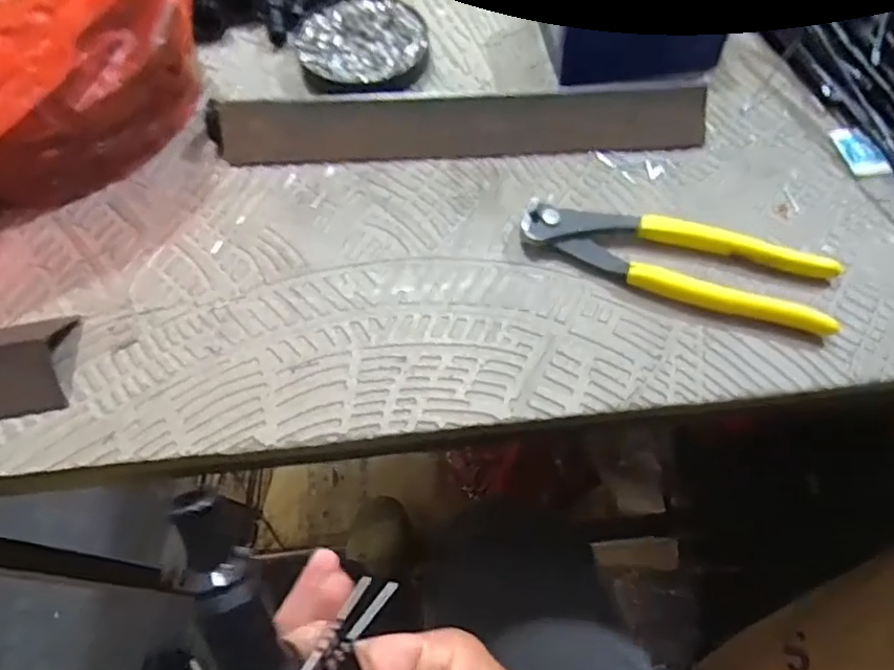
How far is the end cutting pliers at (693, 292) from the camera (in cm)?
32.7
